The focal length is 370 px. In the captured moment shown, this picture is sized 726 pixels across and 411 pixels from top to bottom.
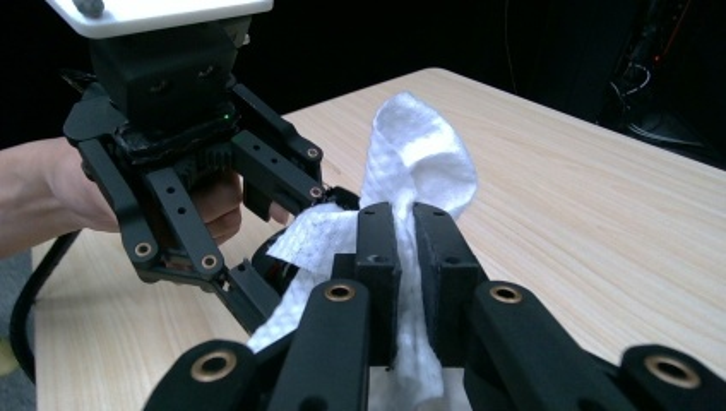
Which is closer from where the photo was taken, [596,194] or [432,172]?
[432,172]

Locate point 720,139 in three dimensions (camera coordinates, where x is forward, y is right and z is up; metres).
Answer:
(1.394, 1.346, 0.247)

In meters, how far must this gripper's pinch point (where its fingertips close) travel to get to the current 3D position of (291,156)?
0.085

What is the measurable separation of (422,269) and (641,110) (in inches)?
75.67

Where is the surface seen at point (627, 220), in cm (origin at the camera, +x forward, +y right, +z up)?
(33.4, 24.0, -1.3)

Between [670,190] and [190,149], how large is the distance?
42.9 centimetres

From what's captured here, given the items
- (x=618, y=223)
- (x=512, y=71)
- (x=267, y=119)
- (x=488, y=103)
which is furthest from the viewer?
(x=512, y=71)

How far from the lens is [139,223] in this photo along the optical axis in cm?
13.6

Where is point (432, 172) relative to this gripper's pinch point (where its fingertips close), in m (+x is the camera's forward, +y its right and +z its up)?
(0.027, 0.017, 0.019)

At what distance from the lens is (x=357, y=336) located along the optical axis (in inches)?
2.24

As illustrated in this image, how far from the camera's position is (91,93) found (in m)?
0.155

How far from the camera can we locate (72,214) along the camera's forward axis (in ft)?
0.716

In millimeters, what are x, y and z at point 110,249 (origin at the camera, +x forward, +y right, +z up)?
(333, -227, -40)

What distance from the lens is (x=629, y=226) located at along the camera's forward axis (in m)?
0.328

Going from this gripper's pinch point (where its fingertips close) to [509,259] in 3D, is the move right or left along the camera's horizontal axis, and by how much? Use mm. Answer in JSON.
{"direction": "right", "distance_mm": 112}

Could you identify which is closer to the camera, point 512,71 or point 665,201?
point 665,201

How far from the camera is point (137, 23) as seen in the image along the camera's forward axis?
0.115 metres

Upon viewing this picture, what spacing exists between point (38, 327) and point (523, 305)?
13.63 inches

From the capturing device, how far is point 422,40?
3.428ft

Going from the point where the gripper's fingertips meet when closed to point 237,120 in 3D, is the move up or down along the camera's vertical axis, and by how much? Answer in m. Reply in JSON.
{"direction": "up", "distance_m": 0.046}

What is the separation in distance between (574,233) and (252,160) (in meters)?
0.285

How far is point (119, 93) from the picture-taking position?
0.136m

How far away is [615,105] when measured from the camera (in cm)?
150.3

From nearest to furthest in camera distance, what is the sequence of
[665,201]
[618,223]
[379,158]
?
[379,158] < [618,223] < [665,201]

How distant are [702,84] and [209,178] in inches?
74.69

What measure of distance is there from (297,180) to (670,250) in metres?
0.318

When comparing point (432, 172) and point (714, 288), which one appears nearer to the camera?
point (432, 172)
